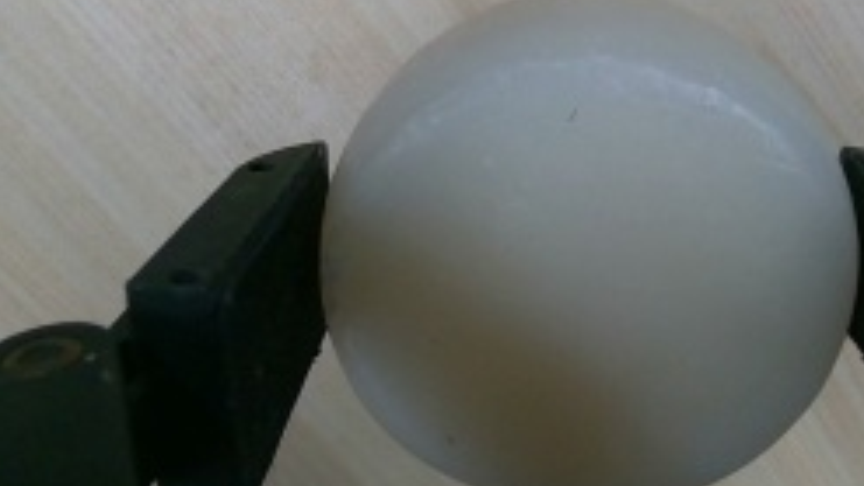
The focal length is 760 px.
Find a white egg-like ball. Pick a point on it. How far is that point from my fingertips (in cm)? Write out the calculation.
Where the fingertips would meet: at (573, 190), depth ≈ 11.2 cm
White egg-like ball: at (592, 246), depth ≈ 7.6 cm
Forward = object depth − fingertip depth = 7.6 − 11.2 = -3.6 cm
Right of the fingertips ≈ -0.1 cm
Down from the fingertips ≈ 0.3 cm
Distance = √(forward² + right² + down²) = √((-3.6)² + (-0.1)² + 0.3²) = 3.6 cm
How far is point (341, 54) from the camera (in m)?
0.176
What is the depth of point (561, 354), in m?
0.079
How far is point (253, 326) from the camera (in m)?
0.071
